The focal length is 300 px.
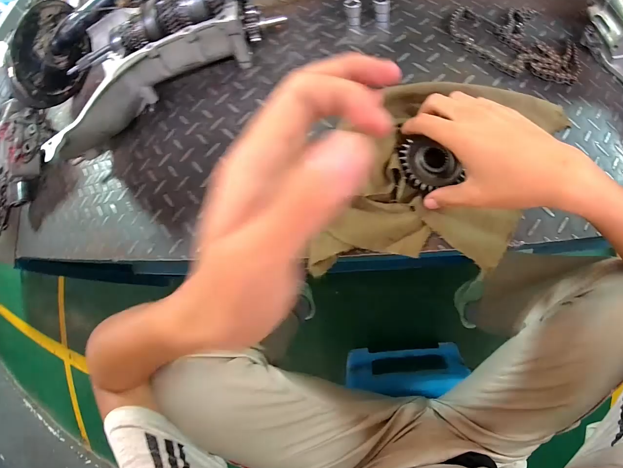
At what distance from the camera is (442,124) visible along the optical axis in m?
0.224

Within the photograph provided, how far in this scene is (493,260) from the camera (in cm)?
24.8

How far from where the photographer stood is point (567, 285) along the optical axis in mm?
269

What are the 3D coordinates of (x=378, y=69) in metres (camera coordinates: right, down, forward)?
(0.030, -0.080, 0.128)

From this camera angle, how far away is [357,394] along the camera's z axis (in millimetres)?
443

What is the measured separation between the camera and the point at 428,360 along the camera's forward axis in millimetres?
716

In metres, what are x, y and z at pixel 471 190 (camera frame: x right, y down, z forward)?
(0.129, -0.035, 0.216)

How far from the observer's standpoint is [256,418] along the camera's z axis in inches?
12.20

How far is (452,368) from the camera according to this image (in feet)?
2.126

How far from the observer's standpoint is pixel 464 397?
1.313 feet

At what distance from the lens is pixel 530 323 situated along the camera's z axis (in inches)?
12.10
